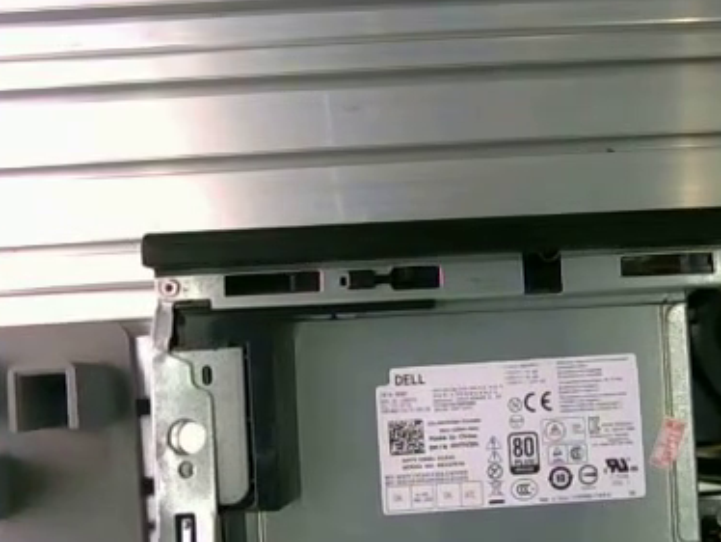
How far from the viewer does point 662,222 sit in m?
0.21

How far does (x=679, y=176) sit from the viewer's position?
38.2 centimetres

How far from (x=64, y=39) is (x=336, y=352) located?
27.7 cm

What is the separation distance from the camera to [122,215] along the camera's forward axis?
0.40 m

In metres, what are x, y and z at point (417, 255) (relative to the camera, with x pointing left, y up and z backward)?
(-0.016, 0.004, -0.215)

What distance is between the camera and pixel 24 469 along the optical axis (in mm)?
381

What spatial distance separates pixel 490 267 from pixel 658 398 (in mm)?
64

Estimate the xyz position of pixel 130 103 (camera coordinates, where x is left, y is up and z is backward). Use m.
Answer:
(0.115, 0.084, -0.408)

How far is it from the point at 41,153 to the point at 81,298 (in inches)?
3.01

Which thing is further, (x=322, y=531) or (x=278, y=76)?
(x=278, y=76)

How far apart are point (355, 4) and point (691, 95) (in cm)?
17.9

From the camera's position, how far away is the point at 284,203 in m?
0.40

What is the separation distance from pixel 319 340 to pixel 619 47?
0.26 m

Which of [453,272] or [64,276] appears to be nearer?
[453,272]

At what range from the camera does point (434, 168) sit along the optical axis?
392mm

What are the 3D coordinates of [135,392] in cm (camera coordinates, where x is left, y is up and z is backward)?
(11.1, -6.1, -38.6)

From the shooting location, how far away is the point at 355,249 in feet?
0.71

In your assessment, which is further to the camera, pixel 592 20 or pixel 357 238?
pixel 592 20

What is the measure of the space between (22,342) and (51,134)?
0.348ft

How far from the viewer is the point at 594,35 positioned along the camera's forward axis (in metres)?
0.40

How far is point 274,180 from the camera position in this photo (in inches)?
15.63
